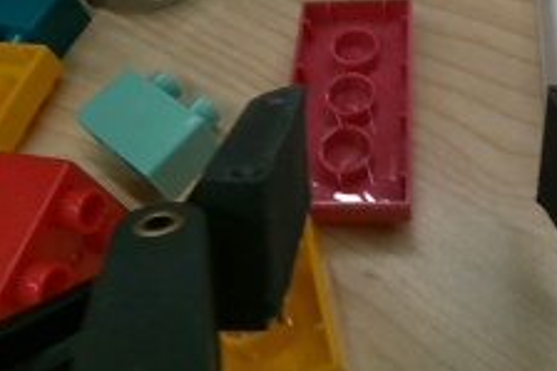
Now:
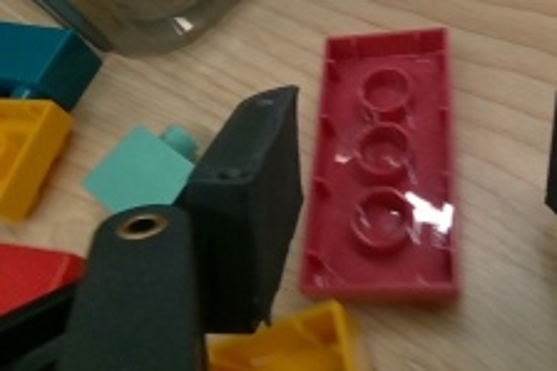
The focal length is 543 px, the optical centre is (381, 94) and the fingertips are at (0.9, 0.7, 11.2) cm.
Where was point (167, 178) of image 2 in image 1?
[157, 113]
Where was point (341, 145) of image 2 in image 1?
[313, 91]
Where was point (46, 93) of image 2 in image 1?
[39, 39]
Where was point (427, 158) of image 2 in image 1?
[387, 103]
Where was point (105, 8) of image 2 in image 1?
out of view
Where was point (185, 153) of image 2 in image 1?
[173, 93]
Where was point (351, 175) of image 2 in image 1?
[321, 115]
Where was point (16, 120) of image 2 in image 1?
[8, 64]
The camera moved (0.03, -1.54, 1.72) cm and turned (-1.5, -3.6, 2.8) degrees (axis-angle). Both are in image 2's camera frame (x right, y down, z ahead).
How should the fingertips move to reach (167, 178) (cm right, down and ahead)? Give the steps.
Same point in image 1: (157, 113)
Lens distortion: small
Without the rotation = (157, 113) rotated by (1.5, 3.6, -2.8) degrees = (197, 108)
Shift in y = 108 - 178 = -70 px
Pixels from centre = 108 - 94 = 14 px
Depth = (focal length × move down - pixels from centre × move ahead) / shift = (543 × (-1.54) - 14 × 1.72) / (-70) = (-836.22 - 24.08) / (-70) = -860.3 / (-70) = 12.3 cm
Right of the camera = (x - centre x) × depth / focal length = (167 - 381) × 12.3 / 543 = -4.8 cm
Down from the camera = (y - centre y) × depth / focal length = (178 - 94) × 12.3 / 543 = 1.9 cm
From the fingertips = (right, down, depth) - fingertips = (-4.8, 1.9, 12.3) - (0.9, 0.7, 11.2) = (-5.7, 1.2, 1.1) cm
Would closing now pinch that exact spot? no
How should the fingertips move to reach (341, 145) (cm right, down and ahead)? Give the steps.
Same point in image 1: (313, 91)
Lens distortion: small
Without the rotation = (313, 91) rotated by (1.5, 3.6, -2.8) degrees = (347, 79)
Shift in y = 79 - 145 = -66 px
Pixels from centre = 79 - 94 = -15 px
Depth = (focal length × move down - pixels from centre × move ahead) / shift = (543 × (-1.54) - (-15) × 1.72) / (-66) = (-836.22 - (-25.8)) / (-66) = -810.42 / (-66) = 12.3 cm
Right of the camera = (x - centre x) × depth / focal length = (341 - 381) × 12.3 / 543 = -0.9 cm
Down from the camera = (y - centre y) × depth / focal length = (145 - 94) × 12.3 / 543 = 1.2 cm
From the fingertips = (right, down, depth) - fingertips = (-0.9, 1.2, 12.3) - (0.9, 0.7, 11.2) = (-1.8, 0.5, 1.1) cm
Would closing now pinch that exact spot? maybe
